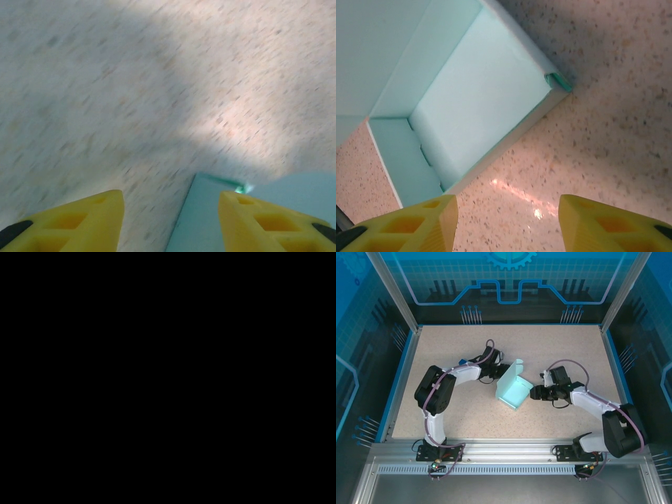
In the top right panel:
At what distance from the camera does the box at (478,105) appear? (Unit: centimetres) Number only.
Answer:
17.1
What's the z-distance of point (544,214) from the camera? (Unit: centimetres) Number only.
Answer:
14.3
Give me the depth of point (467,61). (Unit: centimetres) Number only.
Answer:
17.5
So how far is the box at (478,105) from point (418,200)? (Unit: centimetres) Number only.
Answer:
9.6
